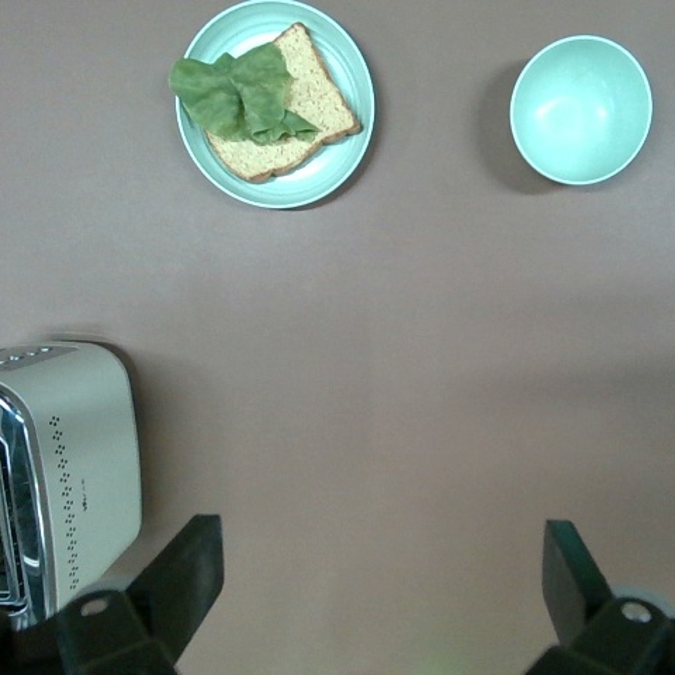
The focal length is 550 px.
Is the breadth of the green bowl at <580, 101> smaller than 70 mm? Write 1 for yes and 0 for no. 0
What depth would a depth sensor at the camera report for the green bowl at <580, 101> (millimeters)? Approx. 554 mm.
